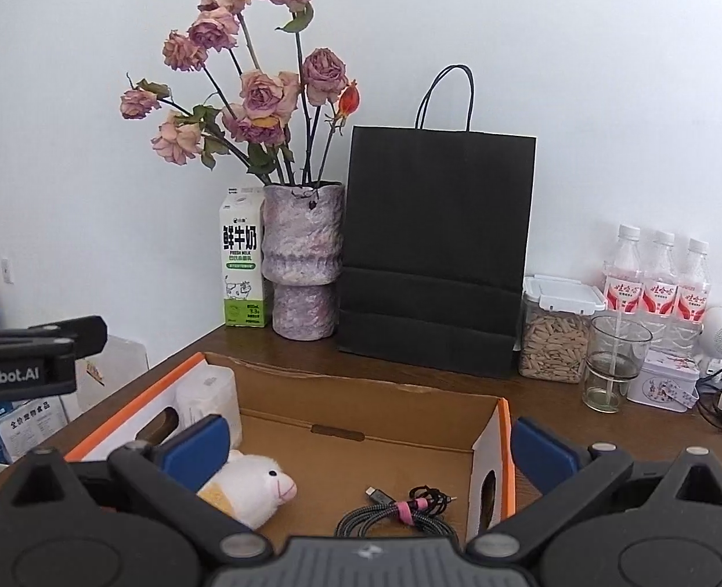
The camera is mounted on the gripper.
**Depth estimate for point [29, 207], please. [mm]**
1047

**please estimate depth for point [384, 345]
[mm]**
629

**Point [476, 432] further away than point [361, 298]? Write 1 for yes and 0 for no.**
0

